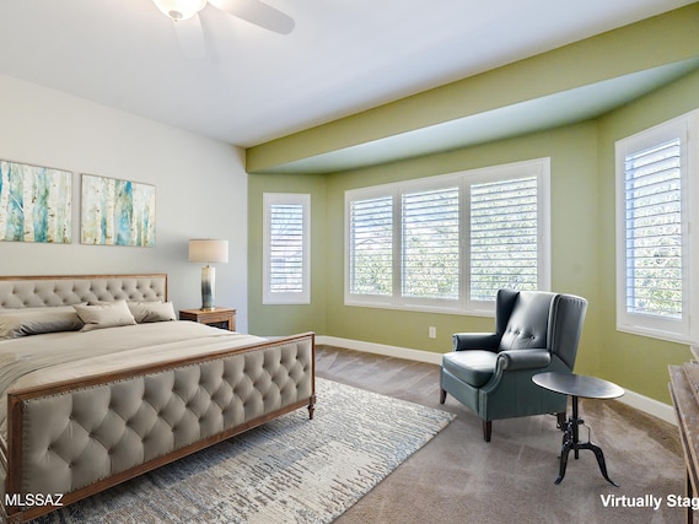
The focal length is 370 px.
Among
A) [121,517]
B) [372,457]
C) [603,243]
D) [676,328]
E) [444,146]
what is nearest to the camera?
[121,517]

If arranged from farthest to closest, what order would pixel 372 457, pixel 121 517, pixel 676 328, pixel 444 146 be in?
pixel 444 146, pixel 676 328, pixel 372 457, pixel 121 517

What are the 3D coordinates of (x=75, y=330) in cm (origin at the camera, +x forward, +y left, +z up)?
(321, 240, -60)

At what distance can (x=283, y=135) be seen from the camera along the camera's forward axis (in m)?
4.90

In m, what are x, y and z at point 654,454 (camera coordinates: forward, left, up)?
(2.36, -1.95, -1.23)

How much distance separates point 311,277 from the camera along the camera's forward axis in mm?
5585

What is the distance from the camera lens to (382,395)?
344cm

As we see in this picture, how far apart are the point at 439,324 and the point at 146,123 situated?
168 inches

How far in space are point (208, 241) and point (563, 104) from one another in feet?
12.8

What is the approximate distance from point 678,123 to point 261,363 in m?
3.57

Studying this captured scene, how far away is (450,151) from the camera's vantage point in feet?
14.7

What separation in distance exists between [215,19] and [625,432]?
163 inches

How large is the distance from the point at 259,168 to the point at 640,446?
4.99m

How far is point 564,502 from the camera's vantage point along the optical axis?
6.22 ft

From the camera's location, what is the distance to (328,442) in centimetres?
251

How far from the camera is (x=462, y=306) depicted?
14.3 ft

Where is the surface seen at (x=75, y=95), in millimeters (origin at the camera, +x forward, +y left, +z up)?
(3739, 2790, 1700)

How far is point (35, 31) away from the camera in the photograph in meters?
2.70

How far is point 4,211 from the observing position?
10.9 ft

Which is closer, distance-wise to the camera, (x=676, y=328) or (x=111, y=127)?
(x=676, y=328)

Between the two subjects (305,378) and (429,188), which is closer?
(305,378)

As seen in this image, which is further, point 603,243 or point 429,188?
point 429,188

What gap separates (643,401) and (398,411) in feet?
6.68
